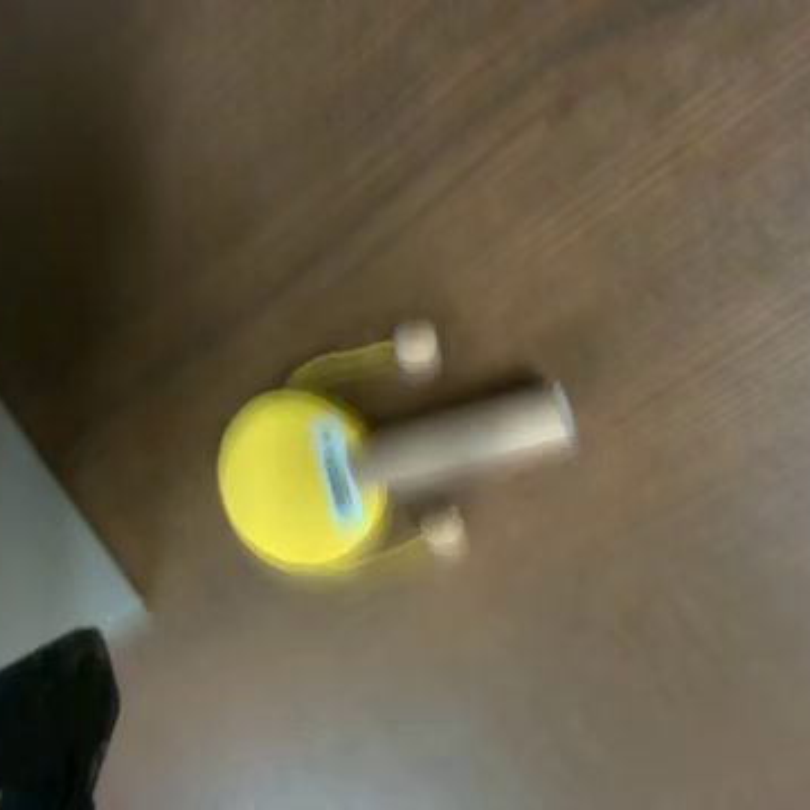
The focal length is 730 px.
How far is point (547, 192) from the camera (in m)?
0.19
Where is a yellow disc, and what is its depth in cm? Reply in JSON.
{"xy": [302, 514], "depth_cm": 20.5}
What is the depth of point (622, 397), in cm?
19.2
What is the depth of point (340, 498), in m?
0.20
